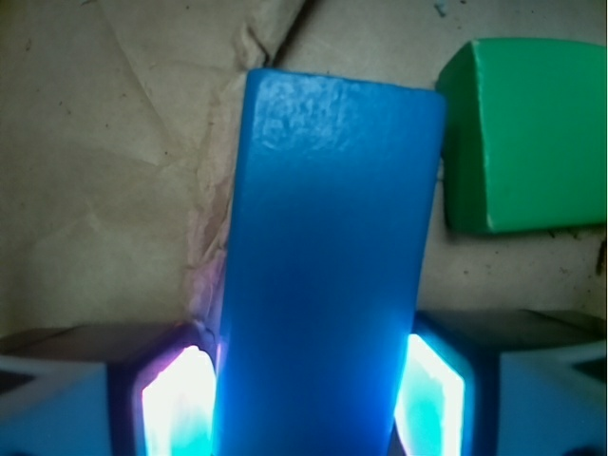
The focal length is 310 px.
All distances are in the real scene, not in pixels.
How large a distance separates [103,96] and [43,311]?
5.5 centimetres

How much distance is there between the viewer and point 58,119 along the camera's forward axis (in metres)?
0.073

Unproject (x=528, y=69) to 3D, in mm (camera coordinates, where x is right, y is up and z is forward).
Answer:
(45, 30, 54)

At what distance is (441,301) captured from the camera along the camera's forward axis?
7.5 centimetres

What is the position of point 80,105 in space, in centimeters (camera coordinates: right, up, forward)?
(-5.1, 3.1, 7.3)

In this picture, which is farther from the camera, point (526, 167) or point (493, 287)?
point (493, 287)

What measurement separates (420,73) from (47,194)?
0.309ft

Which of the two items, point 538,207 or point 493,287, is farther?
point 493,287

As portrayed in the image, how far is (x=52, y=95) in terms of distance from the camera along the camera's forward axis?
0.235ft

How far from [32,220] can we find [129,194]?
0.027m

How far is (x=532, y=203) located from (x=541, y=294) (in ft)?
0.116

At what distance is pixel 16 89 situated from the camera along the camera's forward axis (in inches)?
2.78

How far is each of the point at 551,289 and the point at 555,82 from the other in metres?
0.051

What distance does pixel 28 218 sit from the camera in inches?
2.89

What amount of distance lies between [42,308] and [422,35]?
113mm

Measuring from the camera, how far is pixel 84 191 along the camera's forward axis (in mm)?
73

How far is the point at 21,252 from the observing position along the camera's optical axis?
0.241 feet

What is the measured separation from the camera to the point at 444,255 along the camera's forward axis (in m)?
0.075

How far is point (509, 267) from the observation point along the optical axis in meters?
0.075

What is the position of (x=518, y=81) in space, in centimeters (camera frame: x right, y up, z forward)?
(4.2, 2.8, 5.4)
